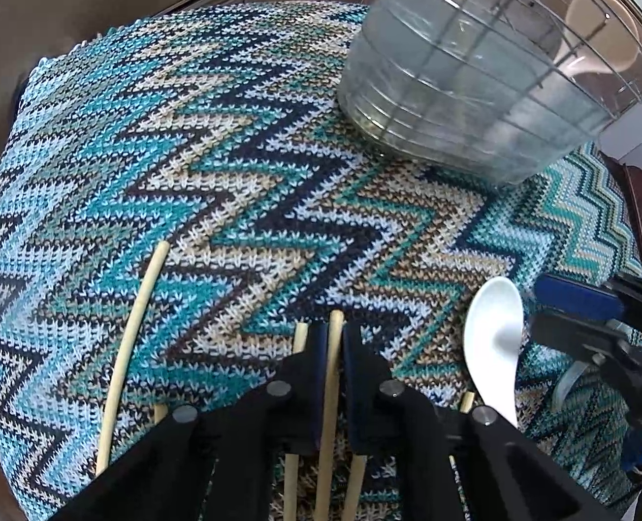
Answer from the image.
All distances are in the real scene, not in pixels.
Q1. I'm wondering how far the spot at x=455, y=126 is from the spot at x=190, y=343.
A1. ~15.2 cm

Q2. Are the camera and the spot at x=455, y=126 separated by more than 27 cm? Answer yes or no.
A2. no

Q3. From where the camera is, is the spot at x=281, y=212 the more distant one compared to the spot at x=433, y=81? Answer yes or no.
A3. yes

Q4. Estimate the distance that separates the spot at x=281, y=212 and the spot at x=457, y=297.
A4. ~9.5 cm

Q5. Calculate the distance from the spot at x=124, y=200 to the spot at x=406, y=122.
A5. ~14.1 cm

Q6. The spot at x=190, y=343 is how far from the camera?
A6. ~11.1 cm

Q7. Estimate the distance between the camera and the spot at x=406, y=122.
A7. ~13.1 cm

